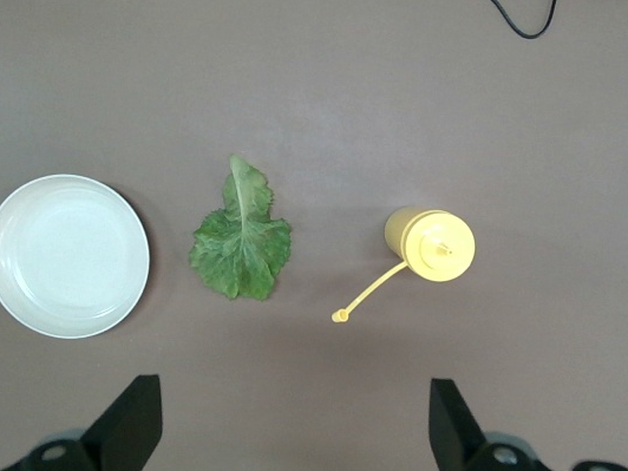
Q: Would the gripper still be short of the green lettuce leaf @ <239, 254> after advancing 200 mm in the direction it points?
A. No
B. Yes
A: B
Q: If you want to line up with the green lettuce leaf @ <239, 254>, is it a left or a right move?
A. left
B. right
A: A
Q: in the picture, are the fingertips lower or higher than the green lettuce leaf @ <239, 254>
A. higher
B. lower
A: B
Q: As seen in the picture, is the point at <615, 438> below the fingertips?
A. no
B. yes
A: B
